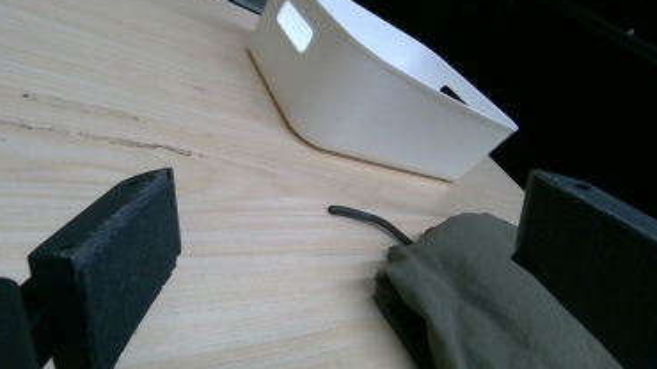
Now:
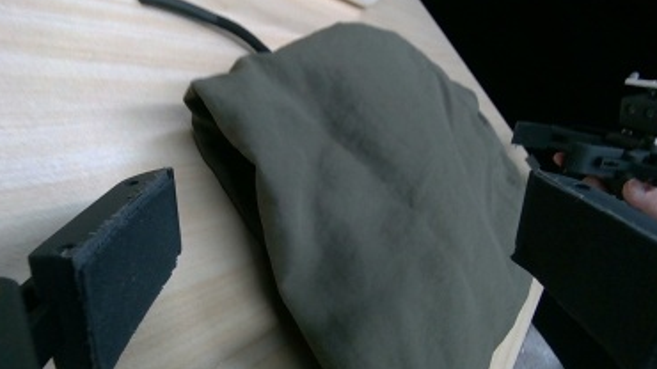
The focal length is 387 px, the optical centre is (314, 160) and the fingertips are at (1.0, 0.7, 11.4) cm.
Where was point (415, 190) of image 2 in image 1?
[528, 337]
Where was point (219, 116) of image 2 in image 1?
[401, 289]
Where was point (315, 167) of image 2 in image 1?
[457, 320]
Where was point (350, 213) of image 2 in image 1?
[487, 352]
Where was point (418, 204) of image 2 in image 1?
[532, 348]
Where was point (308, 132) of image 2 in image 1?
[448, 296]
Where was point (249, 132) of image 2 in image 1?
[421, 299]
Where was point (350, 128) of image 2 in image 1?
[475, 293]
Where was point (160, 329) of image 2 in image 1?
out of view
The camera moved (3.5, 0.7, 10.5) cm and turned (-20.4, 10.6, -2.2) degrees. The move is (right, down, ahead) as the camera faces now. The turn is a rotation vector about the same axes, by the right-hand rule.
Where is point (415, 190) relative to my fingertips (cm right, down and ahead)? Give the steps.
Match in image 1: (528, 337)
Lens distortion: small, but the parallax is too slight for a reliable depth
Estimated depth ≈ 15.3 cm
Right of the camera = (x - centre x) × depth / focal length = (415 - 314) × 15.3 / 387 = 4.0 cm
Down from the camera = (y - centre y) × depth / focal length = (190 - 160) × 15.3 / 387 = 1.2 cm
Offset = (right, down, depth) - fingertips = (4.0, 1.2, 15.3) - (1.0, 0.7, 11.4) = (3.0, 0.5, 3.9) cm
If I closed now, would that point be between the fingertips? no
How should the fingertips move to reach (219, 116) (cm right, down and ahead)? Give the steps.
Match in image 1: (401, 289)
Lens distortion: small
Corrected for the turn = (401, 289) rotated by (20.4, -10.6, 2.2) degrees = (323, 147)
Disparity in x = 323 - 219 = 104 px
Pixels from centre = 323 - 314 = 9 px
Depth = (focal length × move right - pixels from centre × move ahead) / disparity = (387 × 3.5 - 9 × 10.5) / 104 = (1354.5 - 94.5) / 104 = 1260 / 104 = 12.1 cm
Right of the camera = (x - centre x) × depth / focal length = (219 - 314) × 12.1 / 387 = -3.0 cm
Down from the camera = (y - centre y) × depth / focal length = (116 - 160) × 12.1 / 387 = -1.4 cm
Offset = (right, down, depth) - fingertips = (-3.0, -1.4, 12.1) - (1.0, 0.7, 11.4) = (-4.0, -2.1, 0.7) cm
If I closed now, would that point be between the fingertips? maybe
